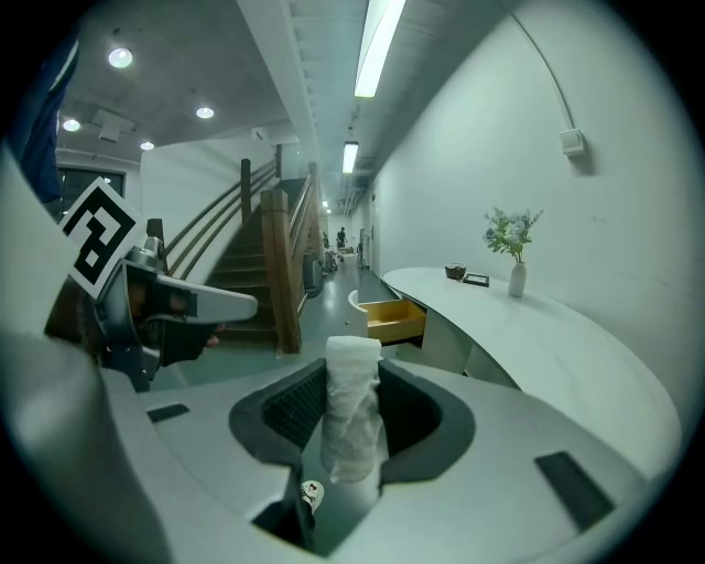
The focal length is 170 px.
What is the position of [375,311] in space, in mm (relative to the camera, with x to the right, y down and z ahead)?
(117, 157, 837)

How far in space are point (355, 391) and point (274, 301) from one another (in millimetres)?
1245

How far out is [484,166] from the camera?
0.670 metres

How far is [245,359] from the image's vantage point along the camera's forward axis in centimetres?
121.2

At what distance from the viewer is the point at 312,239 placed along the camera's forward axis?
304.8 centimetres

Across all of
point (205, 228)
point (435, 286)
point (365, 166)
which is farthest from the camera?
point (365, 166)

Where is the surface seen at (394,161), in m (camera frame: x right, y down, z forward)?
(0.603, -1.685, 2.011)

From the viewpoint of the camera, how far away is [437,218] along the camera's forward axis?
122.7 cm

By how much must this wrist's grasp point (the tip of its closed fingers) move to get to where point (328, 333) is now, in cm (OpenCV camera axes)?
(-23.1, 48.4, 152.9)

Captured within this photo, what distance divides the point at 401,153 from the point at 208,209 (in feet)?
8.995

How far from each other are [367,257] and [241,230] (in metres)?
3.104

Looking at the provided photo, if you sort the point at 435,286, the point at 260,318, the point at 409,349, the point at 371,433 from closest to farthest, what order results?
the point at 371,433 → the point at 435,286 → the point at 409,349 → the point at 260,318

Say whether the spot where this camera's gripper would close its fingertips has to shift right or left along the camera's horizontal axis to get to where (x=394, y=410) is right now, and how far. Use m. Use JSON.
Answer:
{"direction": "right", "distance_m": 0.029}

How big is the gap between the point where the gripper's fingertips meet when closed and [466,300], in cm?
54.1

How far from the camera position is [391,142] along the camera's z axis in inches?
79.56

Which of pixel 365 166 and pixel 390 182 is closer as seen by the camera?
pixel 390 182

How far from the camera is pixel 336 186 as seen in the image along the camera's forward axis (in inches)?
164.00

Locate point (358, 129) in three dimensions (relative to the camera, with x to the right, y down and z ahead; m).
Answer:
(0.096, -2.294, 2.000)

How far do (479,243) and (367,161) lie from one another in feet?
10.917

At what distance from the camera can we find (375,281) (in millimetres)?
3381

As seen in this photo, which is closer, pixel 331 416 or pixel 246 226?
pixel 331 416

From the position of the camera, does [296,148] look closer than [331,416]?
No

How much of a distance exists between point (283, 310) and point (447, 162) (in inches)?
65.49

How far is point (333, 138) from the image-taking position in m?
2.214

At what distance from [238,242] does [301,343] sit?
7.185 feet

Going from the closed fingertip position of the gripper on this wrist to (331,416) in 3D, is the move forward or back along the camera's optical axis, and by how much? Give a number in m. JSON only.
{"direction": "back", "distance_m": 0.023}

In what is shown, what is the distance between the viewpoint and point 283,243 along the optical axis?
3.547 feet
